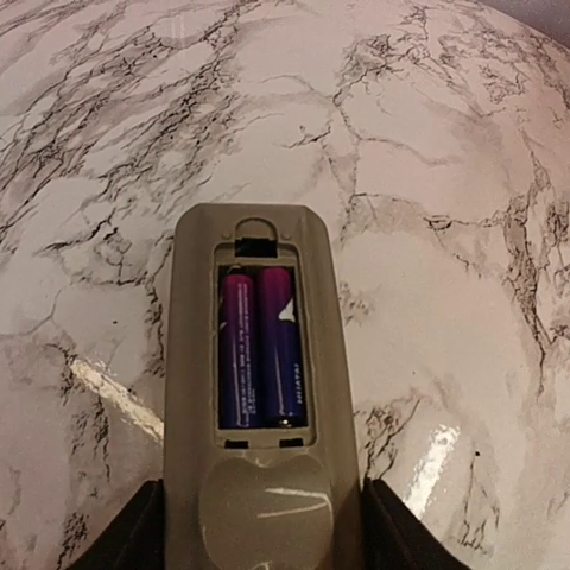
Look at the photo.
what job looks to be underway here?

It looks like batteries are being put into or taken out of a remote control.

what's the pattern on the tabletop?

It has a marble look, with dark veins running over a pale background.

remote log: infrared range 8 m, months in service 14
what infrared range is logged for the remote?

The remote's logged infrared range is 8 m.

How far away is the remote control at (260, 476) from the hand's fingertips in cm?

1.7 centimetres

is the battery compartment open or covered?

Open, cover off

